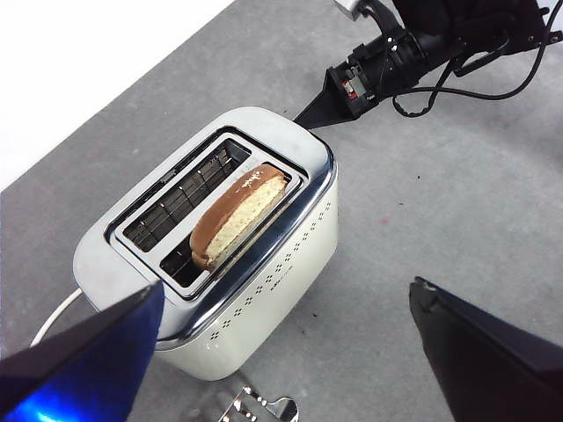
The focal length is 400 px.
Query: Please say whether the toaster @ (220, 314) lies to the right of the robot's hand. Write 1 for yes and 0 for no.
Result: 0
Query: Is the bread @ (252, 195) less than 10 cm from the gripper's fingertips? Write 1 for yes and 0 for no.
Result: 0
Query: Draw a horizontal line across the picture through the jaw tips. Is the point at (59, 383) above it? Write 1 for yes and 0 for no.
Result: 0
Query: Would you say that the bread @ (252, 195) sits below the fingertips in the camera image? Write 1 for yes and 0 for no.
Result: 0
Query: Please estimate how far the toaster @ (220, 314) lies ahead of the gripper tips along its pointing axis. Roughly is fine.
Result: Roughly 16 cm
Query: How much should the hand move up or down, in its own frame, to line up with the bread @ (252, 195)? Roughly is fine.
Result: 3 cm down
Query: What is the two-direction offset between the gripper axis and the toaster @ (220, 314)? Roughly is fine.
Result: 6 cm to the left, 12 cm down
